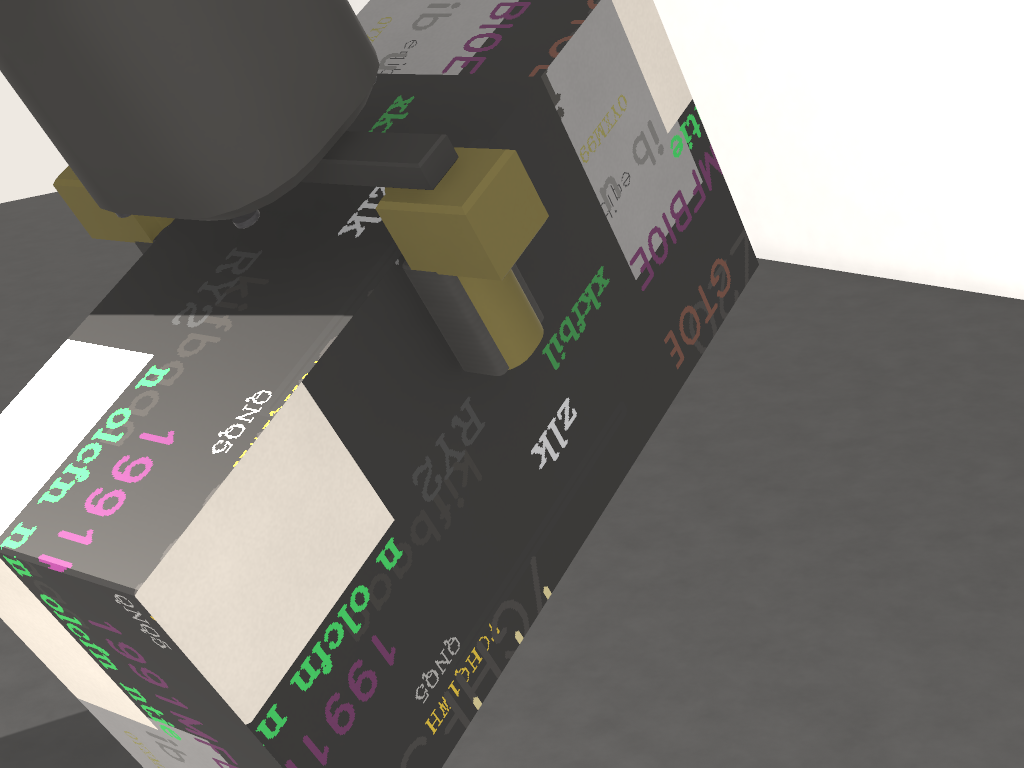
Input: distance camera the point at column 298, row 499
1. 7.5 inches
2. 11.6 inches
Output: 2
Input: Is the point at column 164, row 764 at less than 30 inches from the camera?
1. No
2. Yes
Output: 2
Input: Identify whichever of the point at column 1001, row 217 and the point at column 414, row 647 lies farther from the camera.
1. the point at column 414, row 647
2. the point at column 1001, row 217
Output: 2
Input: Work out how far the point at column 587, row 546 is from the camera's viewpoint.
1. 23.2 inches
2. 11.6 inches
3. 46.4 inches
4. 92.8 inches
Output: 4
